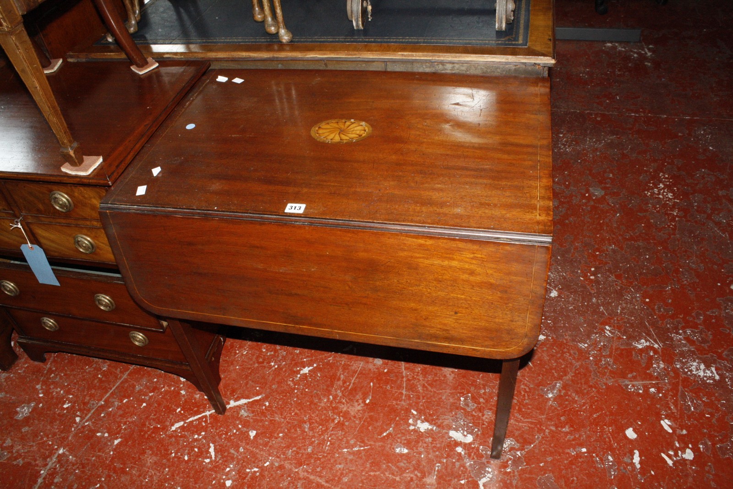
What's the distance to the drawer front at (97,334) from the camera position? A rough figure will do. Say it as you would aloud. one hundred ninety-one centimetres
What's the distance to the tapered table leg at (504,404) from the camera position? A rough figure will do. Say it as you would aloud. one hundred sixty-six centimetres
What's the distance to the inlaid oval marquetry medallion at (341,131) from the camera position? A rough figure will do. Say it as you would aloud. one hundred sixty-one centimetres
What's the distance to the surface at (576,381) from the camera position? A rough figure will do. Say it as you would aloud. one hundred ninety-three centimetres
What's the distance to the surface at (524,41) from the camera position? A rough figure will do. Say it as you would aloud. one hundred seventy-five centimetres
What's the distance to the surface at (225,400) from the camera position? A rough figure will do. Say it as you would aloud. one hundred ninety-eight centimetres
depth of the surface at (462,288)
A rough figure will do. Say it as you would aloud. one hundred forty centimetres
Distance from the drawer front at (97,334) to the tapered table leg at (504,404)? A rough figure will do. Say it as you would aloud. ninety-five centimetres
